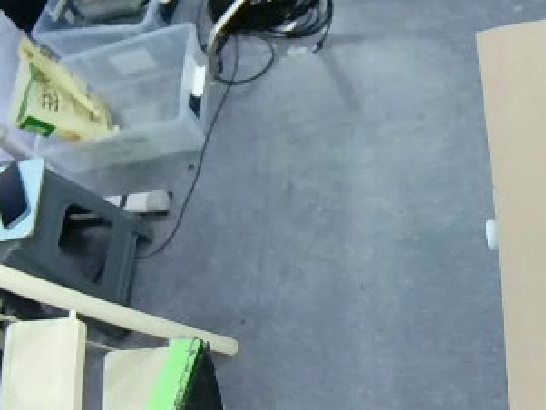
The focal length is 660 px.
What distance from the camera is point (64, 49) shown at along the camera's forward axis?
2129 mm

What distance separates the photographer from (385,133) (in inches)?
64.98

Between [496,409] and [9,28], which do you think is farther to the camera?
[9,28]

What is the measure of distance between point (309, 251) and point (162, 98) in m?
0.694

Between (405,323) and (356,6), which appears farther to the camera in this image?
(356,6)

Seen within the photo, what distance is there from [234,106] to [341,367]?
83.1 centimetres

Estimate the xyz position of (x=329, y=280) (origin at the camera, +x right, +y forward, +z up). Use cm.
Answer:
(13.0, 153.7, -17.7)

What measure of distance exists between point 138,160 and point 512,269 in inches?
60.72

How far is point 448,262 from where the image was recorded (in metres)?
1.440

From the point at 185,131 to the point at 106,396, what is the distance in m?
0.751

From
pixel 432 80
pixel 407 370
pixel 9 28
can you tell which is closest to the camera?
pixel 407 370

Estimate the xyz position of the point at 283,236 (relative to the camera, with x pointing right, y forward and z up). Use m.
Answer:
(0.026, 1.638, -0.079)

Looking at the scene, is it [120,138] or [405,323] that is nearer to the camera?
[405,323]

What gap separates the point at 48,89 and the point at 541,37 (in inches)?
61.29

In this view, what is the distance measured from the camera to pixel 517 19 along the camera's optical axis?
1641mm

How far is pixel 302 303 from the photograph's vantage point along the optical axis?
1538 mm

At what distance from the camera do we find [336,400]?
1.408 m

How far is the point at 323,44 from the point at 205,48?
14.13 inches

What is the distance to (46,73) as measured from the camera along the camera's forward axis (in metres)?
1.837

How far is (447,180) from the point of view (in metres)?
1.527

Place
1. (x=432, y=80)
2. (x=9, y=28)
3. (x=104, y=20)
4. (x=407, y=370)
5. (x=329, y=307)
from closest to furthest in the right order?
(x=407, y=370) → (x=329, y=307) → (x=432, y=80) → (x=104, y=20) → (x=9, y=28)

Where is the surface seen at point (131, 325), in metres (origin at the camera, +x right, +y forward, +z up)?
(-0.293, 1.319, -0.247)

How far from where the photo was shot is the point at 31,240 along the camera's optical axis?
1.386 m
